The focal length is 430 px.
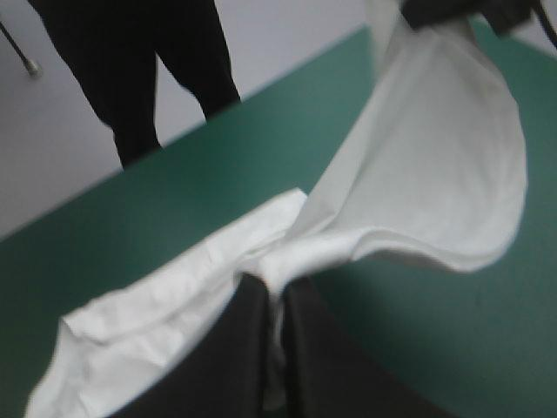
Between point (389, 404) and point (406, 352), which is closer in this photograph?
point (389, 404)

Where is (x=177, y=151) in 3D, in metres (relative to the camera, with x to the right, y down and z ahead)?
(-0.165, -0.062, 0.732)

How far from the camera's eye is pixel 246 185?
663mm

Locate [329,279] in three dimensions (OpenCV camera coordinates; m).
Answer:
(0.069, 0.117, 0.545)

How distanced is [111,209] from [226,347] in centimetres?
65.2

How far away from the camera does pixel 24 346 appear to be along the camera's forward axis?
22.33 inches

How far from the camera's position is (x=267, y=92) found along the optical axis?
0.779m

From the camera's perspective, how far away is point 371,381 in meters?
0.068

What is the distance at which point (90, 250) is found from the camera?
64.1cm

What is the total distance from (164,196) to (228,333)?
619mm

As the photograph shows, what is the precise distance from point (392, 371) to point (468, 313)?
0.366ft

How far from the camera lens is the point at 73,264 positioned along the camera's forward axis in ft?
2.069

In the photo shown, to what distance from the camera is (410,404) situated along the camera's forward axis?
6.1cm

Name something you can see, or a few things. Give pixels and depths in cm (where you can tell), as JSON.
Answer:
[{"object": "white cloth", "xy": [276, 293], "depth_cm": 11.0}, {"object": "band", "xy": [418, 174]}]

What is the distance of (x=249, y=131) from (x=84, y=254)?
32.0 cm

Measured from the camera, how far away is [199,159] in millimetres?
713

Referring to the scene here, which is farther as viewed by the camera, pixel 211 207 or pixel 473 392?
pixel 211 207

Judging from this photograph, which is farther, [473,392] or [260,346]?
[473,392]
